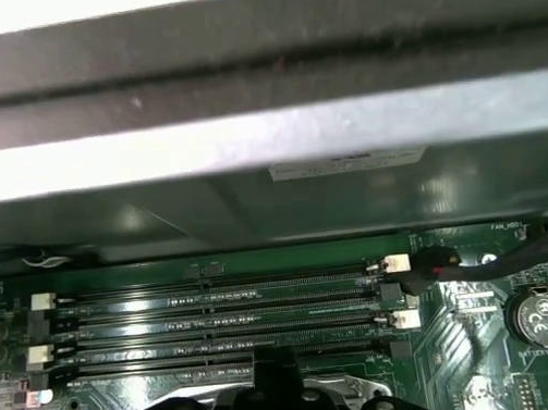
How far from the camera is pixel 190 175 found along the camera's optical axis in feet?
0.14

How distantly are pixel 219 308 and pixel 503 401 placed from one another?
0.12 metres

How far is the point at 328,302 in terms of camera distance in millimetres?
179

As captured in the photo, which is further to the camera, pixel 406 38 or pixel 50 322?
pixel 50 322

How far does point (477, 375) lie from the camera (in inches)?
6.77

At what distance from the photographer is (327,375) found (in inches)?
6.80

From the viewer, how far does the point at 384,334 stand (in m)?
0.17

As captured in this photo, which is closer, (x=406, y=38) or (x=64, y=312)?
(x=406, y=38)

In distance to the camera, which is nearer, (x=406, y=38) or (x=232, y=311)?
(x=406, y=38)

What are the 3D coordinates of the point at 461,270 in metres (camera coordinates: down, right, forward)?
(0.022, 0.062, 0.146)

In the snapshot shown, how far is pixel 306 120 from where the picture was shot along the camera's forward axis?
41mm

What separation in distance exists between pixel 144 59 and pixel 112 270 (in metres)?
0.17

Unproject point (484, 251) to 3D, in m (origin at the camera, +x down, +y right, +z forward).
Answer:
(0.019, 0.087, 0.181)

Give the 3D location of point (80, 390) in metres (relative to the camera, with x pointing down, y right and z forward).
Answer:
(0.079, -0.082, 0.180)

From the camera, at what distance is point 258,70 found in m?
0.04

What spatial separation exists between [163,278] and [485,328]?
5.27 inches

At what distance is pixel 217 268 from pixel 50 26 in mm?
151

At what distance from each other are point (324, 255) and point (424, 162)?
0.311 ft

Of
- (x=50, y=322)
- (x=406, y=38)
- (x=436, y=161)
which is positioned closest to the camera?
(x=406, y=38)

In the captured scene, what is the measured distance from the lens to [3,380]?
18.2 centimetres

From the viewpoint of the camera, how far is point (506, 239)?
182 millimetres

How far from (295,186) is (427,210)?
7.7cm

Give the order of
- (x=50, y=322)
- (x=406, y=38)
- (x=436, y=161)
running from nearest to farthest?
(x=406, y=38)
(x=436, y=161)
(x=50, y=322)
